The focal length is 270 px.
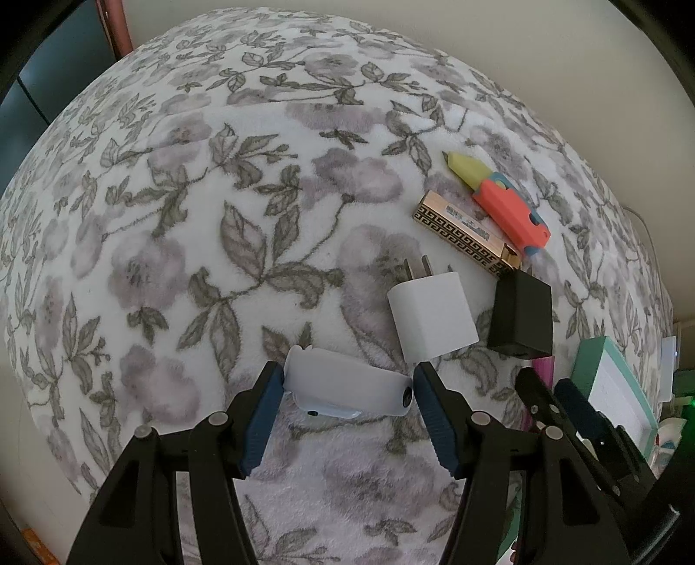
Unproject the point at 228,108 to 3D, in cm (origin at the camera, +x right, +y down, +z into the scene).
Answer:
(-10.4, -16.7, 17.4)

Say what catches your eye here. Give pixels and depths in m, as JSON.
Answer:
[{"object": "white charger", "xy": [429, 321], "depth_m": 0.131}]

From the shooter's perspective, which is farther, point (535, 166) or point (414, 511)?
point (535, 166)

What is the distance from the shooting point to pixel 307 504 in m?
0.125

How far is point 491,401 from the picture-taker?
152mm

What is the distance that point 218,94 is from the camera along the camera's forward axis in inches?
7.37

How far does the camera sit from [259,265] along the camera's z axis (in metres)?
0.153

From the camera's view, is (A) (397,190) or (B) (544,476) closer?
(B) (544,476)

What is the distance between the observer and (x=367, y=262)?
162 mm

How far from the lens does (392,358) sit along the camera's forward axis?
151mm

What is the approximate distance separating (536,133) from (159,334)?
442mm

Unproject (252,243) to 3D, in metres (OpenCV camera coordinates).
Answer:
(-0.058, -0.034, 0.156)

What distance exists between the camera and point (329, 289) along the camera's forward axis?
0.510 feet

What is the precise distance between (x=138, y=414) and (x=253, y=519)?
99mm

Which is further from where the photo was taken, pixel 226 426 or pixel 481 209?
pixel 481 209

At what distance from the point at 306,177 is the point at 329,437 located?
0.548 feet

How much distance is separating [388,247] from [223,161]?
0.138 meters

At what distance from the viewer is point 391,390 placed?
10.4 centimetres
